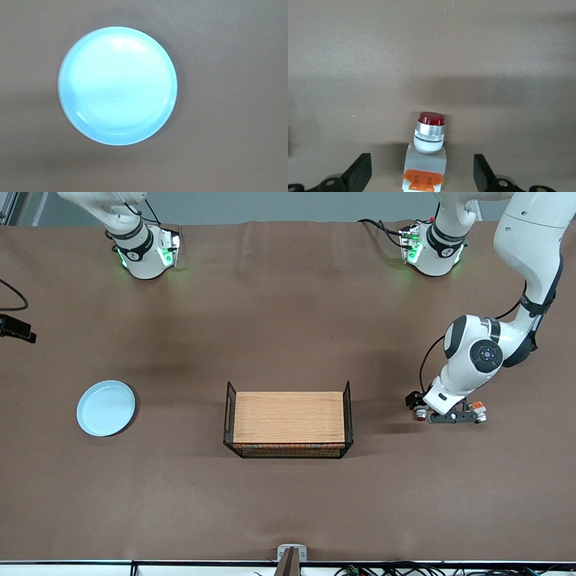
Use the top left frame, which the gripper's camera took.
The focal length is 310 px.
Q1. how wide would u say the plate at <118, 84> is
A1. 7.5 inches

